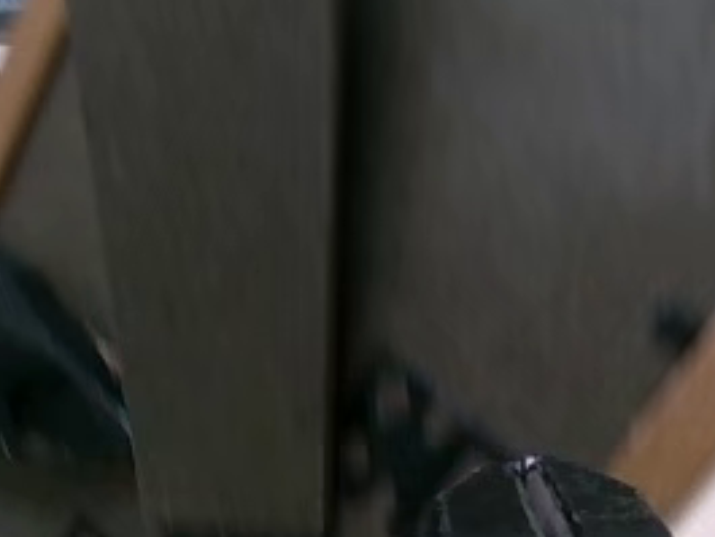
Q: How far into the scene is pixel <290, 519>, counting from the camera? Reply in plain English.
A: About 15.1 centimeters from the camera.
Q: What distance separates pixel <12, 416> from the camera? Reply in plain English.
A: Roughly 16.5 centimeters from the viewpoint.
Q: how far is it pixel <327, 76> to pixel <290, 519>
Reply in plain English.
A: Somewhere around 6.1 centimeters.
